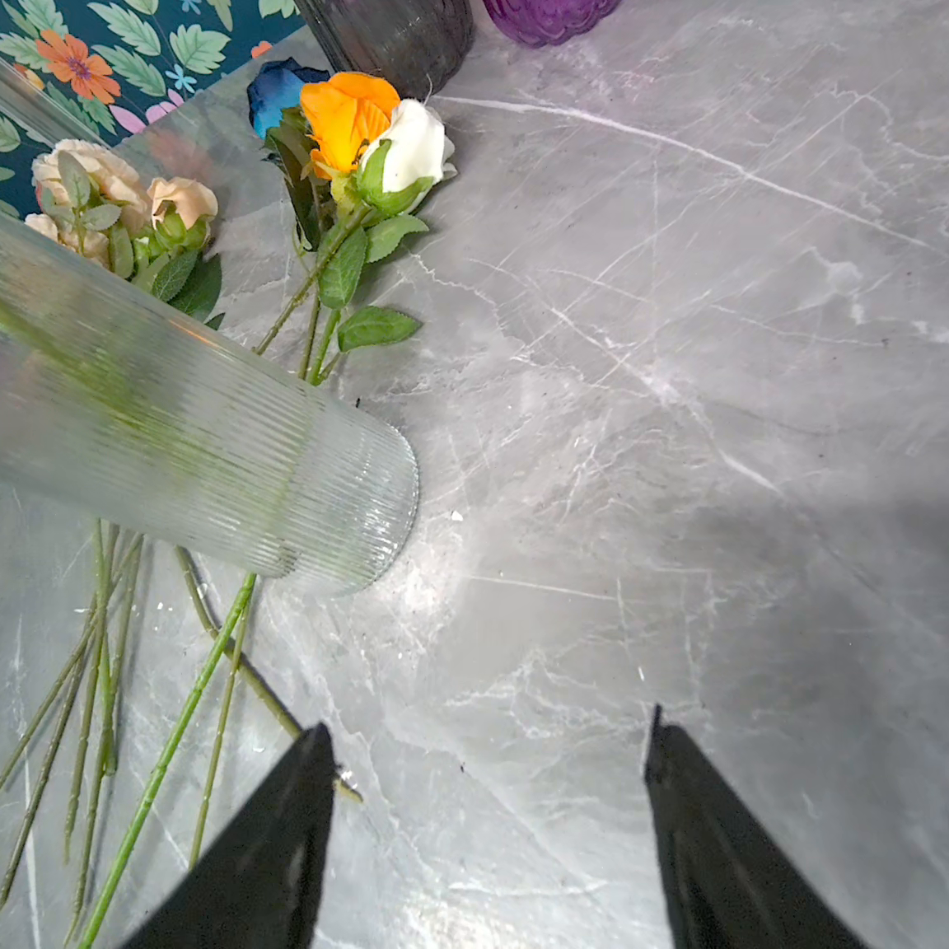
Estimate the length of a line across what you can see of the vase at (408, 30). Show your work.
Actual size ≈ 10.4 cm
Edge pixels: (312, 30), (472, 30)
Apparent size = 472 - 312 = 160 px
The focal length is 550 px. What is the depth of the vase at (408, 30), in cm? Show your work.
Depth = focal length × actual size / apparent size = 550 × 10.4 / 160 = 35.8 cm
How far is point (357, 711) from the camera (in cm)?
24.2
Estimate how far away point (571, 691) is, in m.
0.200
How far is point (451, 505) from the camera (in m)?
0.256
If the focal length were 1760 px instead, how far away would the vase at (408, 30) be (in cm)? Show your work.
Depth = focal length × actual size / apparent size = 1760 × 10.4 / 160 = 114.4 cm
